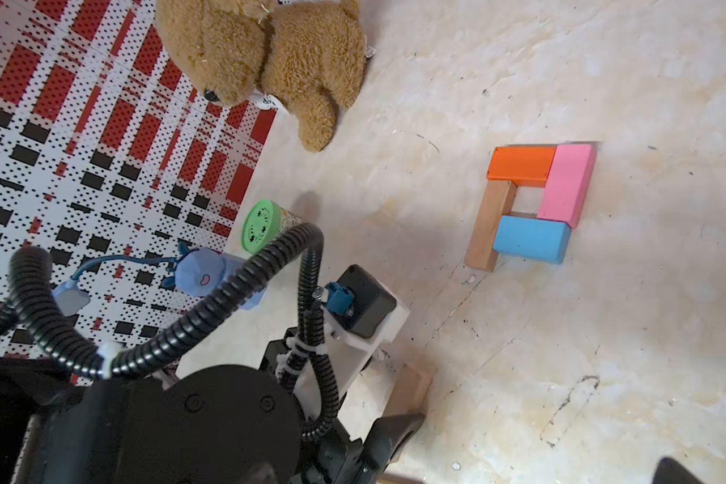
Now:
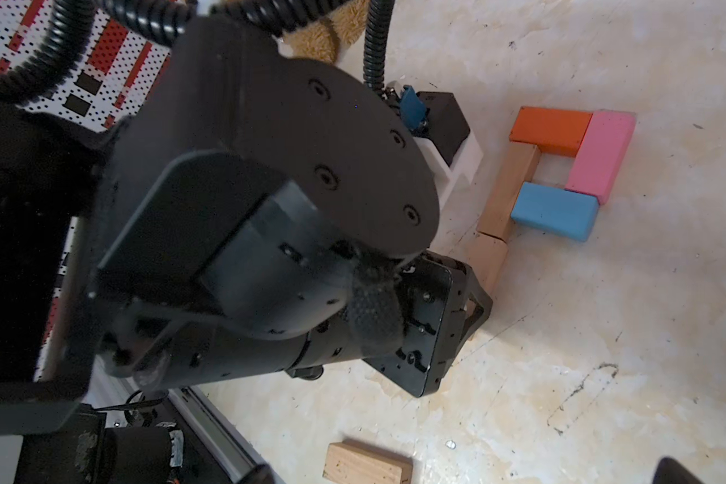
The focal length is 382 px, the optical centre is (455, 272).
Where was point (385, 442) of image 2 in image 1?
[398, 470]
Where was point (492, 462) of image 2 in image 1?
[494, 479]
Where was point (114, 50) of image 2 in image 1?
[149, 140]
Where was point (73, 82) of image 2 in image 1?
[117, 173]
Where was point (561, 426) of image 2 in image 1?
[553, 439]
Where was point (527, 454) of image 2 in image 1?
[524, 468]
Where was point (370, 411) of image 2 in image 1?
hidden
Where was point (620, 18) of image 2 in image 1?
[576, 58]
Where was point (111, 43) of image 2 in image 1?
[146, 136]
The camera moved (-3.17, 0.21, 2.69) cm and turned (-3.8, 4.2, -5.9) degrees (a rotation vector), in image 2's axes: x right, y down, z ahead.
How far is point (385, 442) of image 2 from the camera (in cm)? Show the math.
Match in image 1: (398, 470)
Lens distortion: small, but non-square pixels can throw off triangulation
Estimated depth ≈ 30.6 cm
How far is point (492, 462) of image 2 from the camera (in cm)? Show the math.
Match in image 1: (494, 479)
Lens distortion: small, but non-square pixels can throw off triangulation
Estimated depth ≈ 26.3 cm
